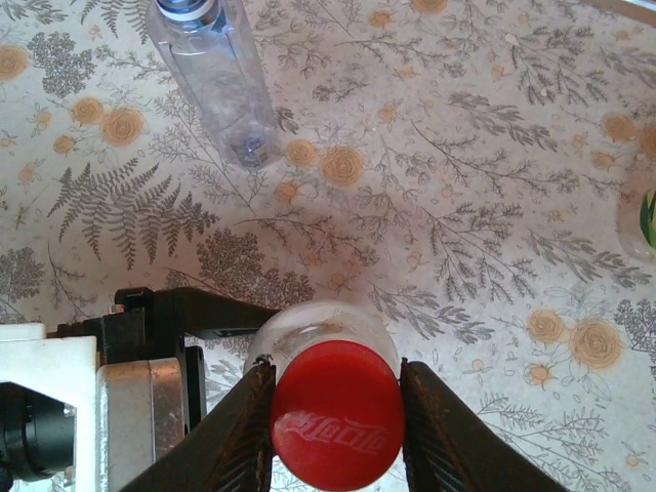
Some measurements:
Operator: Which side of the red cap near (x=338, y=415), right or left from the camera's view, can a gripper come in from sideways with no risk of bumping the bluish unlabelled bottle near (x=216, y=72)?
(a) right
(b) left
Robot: a
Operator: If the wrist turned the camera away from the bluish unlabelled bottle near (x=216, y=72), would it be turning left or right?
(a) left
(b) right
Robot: b
